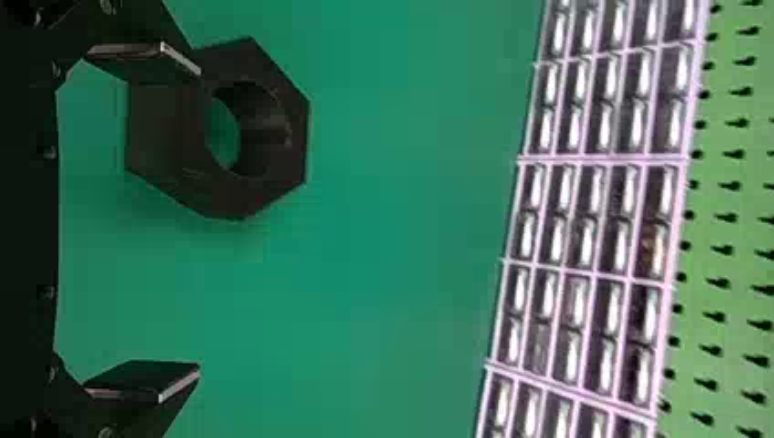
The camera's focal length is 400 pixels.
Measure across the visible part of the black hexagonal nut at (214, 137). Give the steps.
Real size: about 9.4 cm
Endpoints: (143, 177), (298, 91)
Apparent size = sqrt((298 - 143)^2 + (177 - 91)^2) = 177 px
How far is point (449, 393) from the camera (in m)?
0.538
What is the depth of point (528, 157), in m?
0.633
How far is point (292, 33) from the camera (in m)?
0.286
